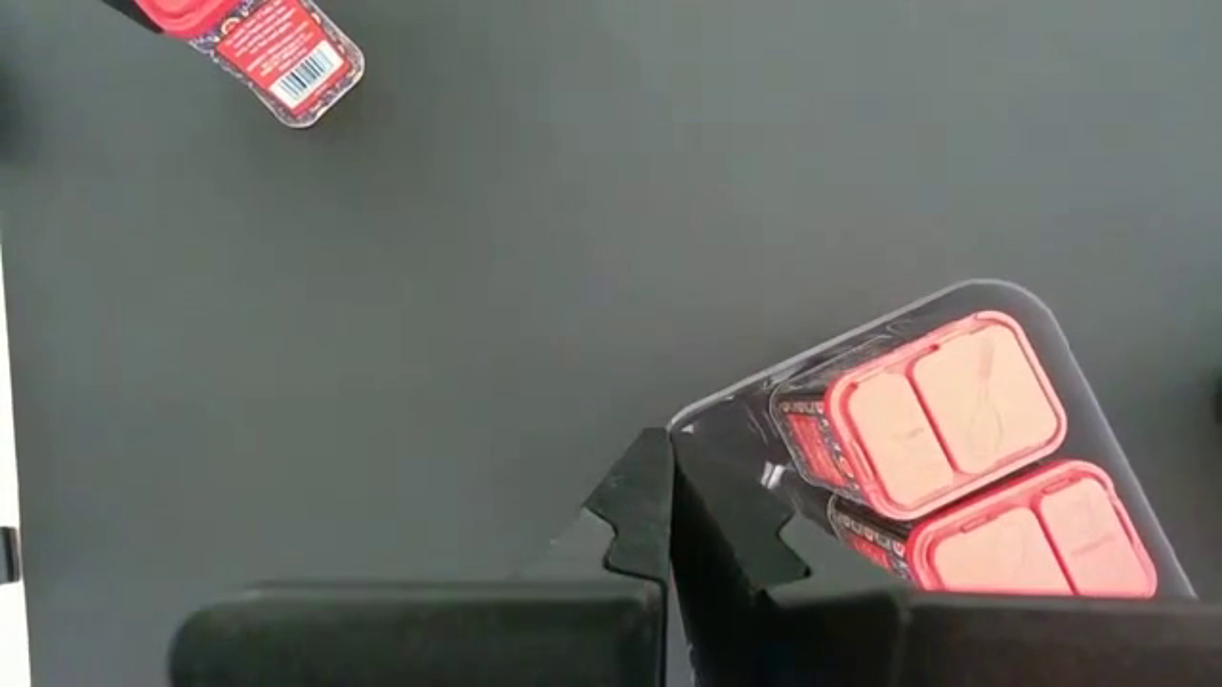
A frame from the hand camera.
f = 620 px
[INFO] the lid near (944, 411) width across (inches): 2.6
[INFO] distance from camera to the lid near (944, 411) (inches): 7.3
